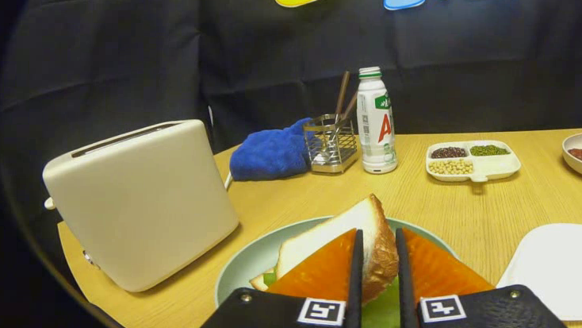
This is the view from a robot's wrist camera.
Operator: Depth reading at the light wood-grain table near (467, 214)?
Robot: 25.2 cm.
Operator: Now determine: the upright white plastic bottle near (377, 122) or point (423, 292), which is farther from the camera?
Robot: The upright white plastic bottle near (377, 122).
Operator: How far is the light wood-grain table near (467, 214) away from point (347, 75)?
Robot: 39.2 cm.
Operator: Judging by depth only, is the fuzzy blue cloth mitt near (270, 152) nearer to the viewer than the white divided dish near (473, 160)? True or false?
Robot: False.
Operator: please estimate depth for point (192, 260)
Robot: 27.9 cm.
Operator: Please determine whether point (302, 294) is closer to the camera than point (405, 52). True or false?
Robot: True.
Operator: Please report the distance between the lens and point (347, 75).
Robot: 50.3 cm.
